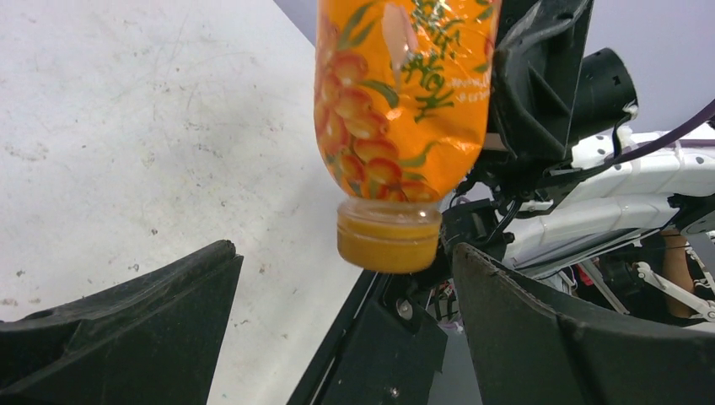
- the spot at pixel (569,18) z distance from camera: 16.5 cm.
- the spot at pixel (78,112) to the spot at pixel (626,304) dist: 154.6 cm.
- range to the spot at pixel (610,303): 122.5 cm.
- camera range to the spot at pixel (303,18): 70.0 cm.
